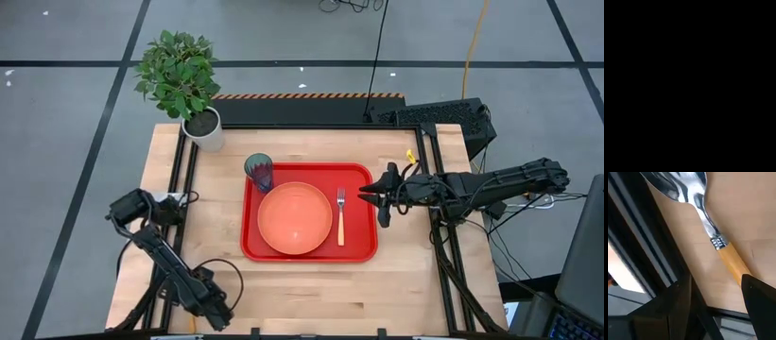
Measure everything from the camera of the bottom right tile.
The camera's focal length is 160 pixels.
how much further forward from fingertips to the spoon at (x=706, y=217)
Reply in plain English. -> I'd say 1.5 cm.
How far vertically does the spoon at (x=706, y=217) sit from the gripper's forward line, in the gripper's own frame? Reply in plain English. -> 4.1 cm up in the wrist view.
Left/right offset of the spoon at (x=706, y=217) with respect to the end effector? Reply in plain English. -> 0.8 cm to the left.
